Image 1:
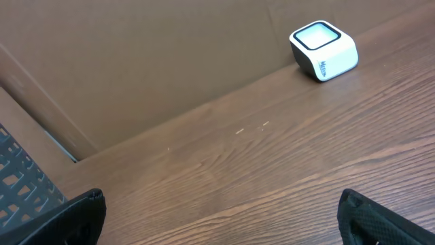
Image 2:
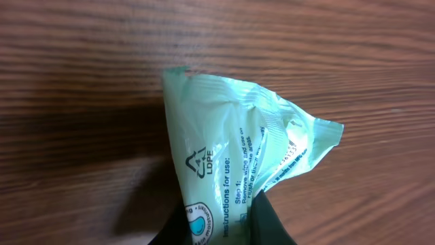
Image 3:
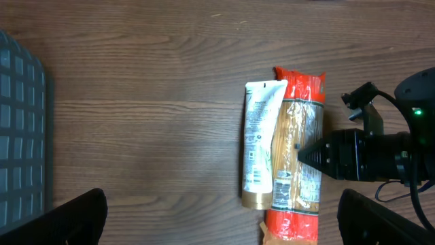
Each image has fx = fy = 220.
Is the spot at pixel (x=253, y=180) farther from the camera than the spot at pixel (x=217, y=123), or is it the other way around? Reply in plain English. Measured from the camera, the farther of the spot at pixel (x=253, y=180) and the spot at pixel (x=217, y=123) is the spot at pixel (x=217, y=123).
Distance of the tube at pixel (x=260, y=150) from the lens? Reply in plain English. The estimated depth of the tube at pixel (x=260, y=150) from the camera is 13.5 in.
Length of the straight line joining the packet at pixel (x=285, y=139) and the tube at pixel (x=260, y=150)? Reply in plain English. Going straight from the packet at pixel (x=285, y=139) to the tube at pixel (x=260, y=150) covers 2.1 in.
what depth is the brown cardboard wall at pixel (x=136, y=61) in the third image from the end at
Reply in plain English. Measured from the camera, the brown cardboard wall at pixel (x=136, y=61) in the third image from the end is 22.7 in away.
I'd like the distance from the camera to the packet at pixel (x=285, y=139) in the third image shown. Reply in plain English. The packet at pixel (x=285, y=139) in the third image shown is at a depth of 14.4 in.
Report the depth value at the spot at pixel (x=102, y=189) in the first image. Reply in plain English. In camera coordinates, the spot at pixel (x=102, y=189) in the first image has a depth of 19.3 in.
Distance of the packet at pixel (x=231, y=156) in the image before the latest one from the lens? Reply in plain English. The depth at the packet at pixel (x=231, y=156) in the image before the latest one is 2.8 in.
